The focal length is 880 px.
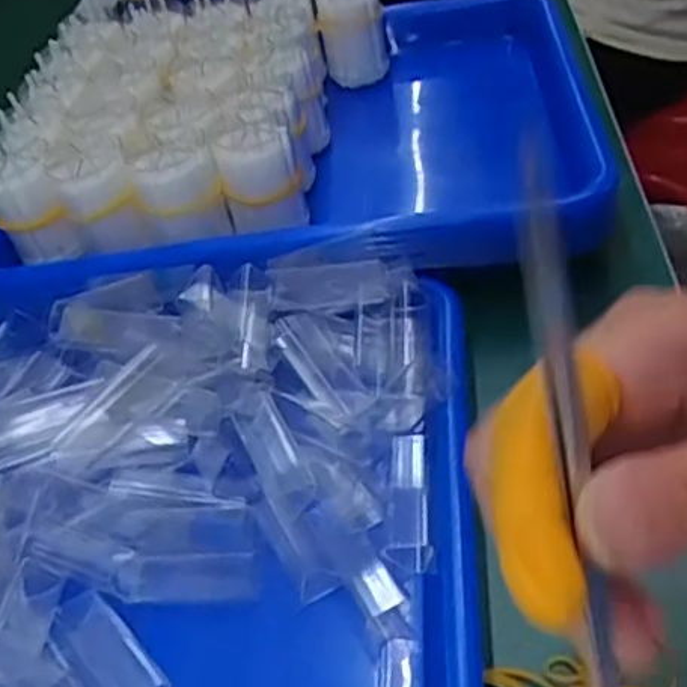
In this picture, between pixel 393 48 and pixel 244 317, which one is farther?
pixel 393 48

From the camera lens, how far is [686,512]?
0.585ft

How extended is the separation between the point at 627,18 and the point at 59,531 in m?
0.941

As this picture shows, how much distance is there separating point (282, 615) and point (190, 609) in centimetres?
3.5

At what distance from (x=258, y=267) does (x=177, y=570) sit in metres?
0.145

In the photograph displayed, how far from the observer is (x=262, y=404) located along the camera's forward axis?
0.365m

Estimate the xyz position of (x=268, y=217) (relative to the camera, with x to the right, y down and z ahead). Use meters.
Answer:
(-0.039, -0.066, 0.459)

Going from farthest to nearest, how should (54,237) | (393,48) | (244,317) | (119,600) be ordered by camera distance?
(393,48) → (54,237) → (244,317) → (119,600)

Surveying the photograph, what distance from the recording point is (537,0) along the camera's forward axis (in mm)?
587

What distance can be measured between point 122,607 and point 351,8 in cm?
40.3

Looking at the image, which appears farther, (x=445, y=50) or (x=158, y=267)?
(x=445, y=50)

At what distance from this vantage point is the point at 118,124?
0.465 m

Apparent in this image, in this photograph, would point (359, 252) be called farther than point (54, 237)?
No

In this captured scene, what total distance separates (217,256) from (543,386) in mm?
264

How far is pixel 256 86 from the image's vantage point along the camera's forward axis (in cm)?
46.5

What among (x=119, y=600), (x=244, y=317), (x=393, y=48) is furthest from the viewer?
(x=393, y=48)

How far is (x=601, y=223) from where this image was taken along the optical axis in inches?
16.59

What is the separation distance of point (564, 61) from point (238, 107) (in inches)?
8.44

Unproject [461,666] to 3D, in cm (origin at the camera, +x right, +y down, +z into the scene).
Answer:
(3.7, 10.0, 27.4)

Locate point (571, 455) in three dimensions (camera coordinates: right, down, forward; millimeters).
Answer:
(48, 24, 185)

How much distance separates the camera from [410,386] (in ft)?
1.226

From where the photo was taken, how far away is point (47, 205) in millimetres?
454

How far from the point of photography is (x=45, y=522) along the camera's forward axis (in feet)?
1.157
